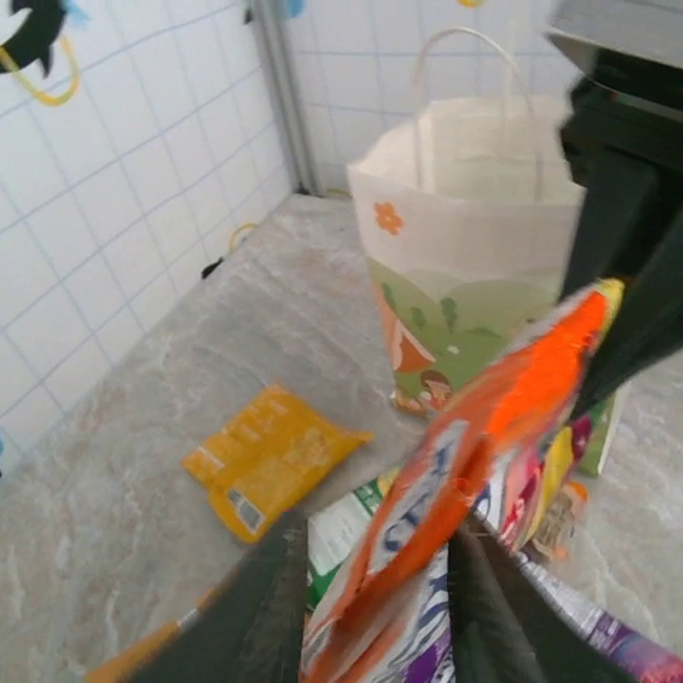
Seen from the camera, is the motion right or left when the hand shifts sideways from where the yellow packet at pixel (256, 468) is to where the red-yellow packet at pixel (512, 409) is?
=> right
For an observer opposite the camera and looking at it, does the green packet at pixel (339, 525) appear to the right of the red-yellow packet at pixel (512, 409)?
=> yes
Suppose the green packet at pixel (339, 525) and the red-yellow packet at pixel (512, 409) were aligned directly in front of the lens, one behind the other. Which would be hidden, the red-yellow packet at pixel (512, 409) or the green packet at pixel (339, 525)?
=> the green packet
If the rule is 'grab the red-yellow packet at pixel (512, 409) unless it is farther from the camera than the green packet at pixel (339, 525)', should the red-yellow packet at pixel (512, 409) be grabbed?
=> yes
